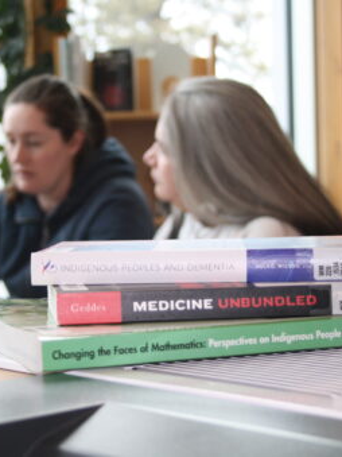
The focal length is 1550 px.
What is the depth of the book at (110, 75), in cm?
300.4
